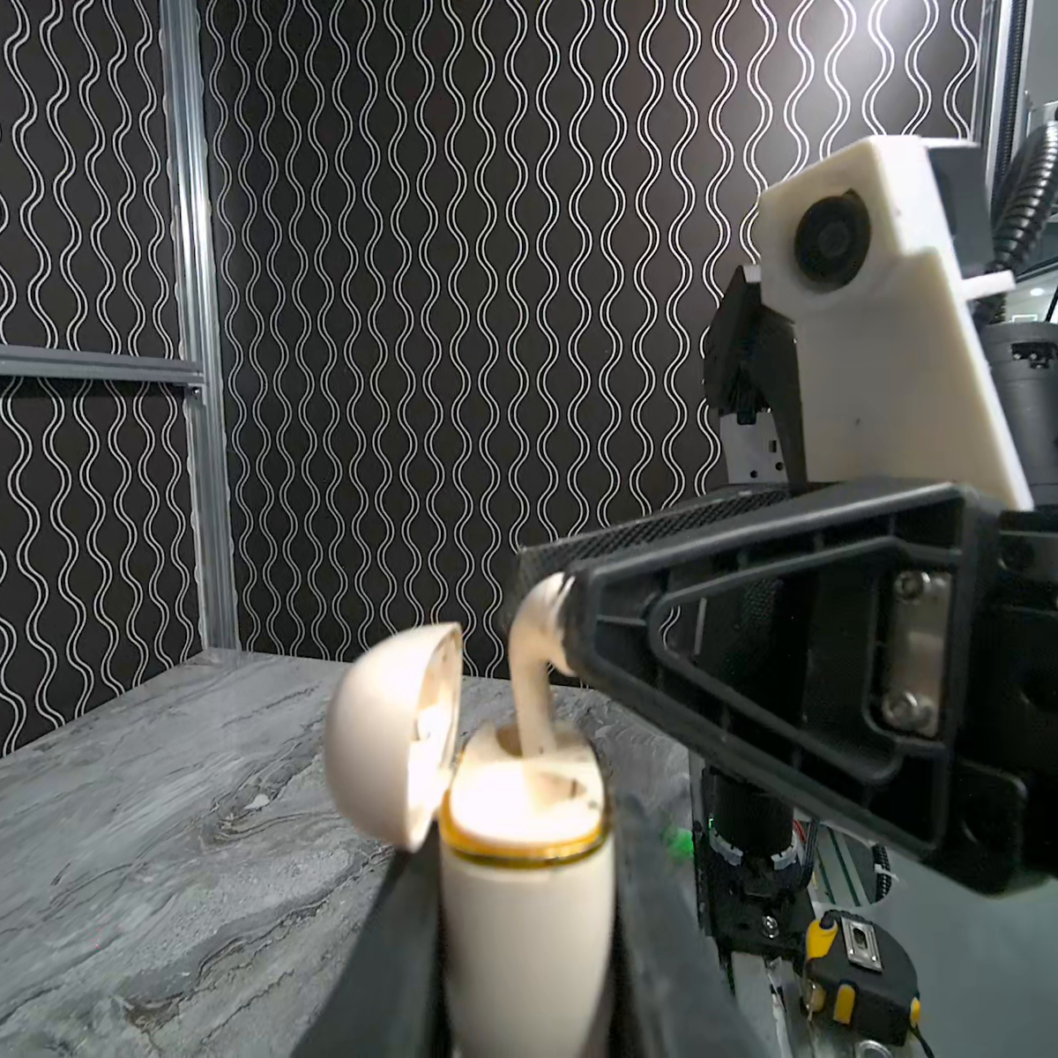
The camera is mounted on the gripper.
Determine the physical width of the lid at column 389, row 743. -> The lid at column 389, row 743: about 0.7 in.
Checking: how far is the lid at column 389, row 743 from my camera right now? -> Close to 3.0 in.
